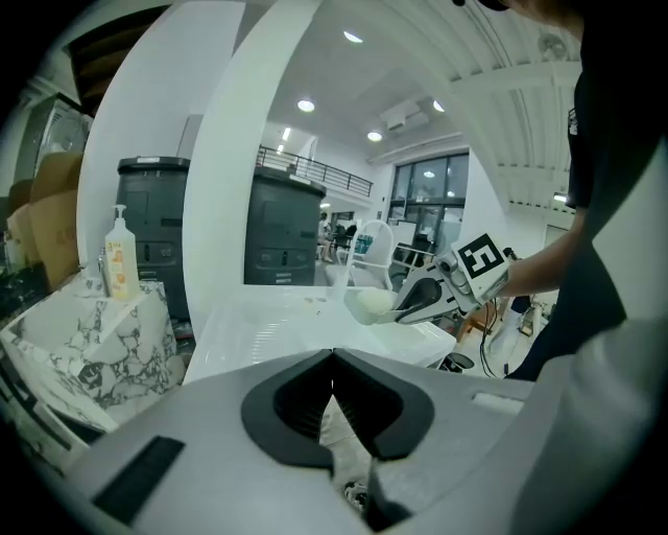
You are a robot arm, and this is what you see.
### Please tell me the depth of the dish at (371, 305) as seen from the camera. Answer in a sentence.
The z-distance from the camera to the dish at (371, 305) is 26cm.

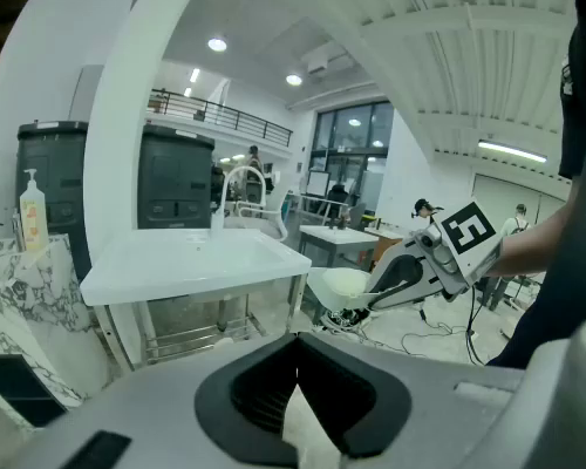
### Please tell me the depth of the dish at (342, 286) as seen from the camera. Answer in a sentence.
The z-distance from the camera to the dish at (342, 286) is 24cm.

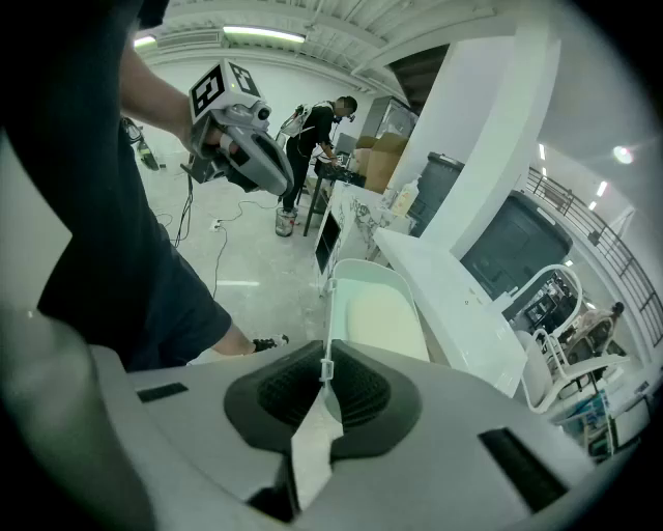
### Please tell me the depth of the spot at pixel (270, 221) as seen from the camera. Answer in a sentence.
The z-distance from the camera to the spot at pixel (270, 221) is 184cm.

